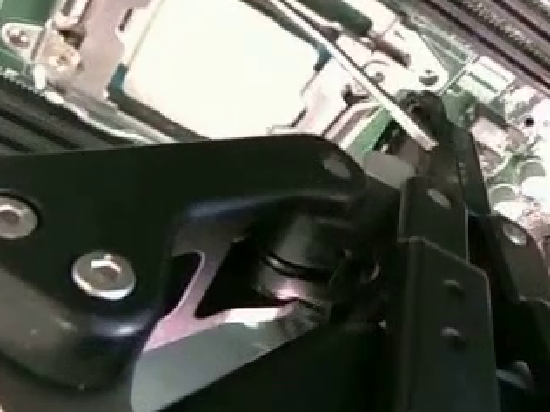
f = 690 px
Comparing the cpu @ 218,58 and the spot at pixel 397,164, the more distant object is the cpu @ 218,58.
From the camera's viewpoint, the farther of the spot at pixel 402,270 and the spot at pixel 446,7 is the spot at pixel 446,7.
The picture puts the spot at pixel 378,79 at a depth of 17.7 centimetres.
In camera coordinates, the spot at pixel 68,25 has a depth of 18.3 centimetres.
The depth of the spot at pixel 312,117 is 19.0 centimetres.
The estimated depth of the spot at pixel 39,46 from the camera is 19.1 centimetres.
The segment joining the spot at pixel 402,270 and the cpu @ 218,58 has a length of 10.2 centimetres.
